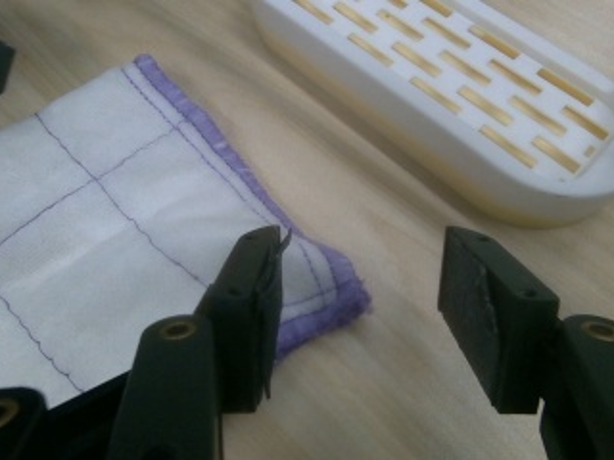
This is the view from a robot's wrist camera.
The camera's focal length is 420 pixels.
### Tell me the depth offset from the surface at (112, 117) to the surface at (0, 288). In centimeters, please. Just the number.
-3.1

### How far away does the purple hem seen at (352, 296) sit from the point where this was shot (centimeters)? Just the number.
11.8

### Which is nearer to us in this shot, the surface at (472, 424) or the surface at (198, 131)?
surface at (472, 424)

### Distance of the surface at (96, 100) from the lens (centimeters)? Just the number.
16.3

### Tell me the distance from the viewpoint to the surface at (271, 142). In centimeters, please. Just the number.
16.0

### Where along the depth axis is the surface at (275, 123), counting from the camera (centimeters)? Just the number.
16.3

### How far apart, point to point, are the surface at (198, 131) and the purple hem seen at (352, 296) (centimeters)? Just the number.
8.5

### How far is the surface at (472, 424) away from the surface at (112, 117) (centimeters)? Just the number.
16.2

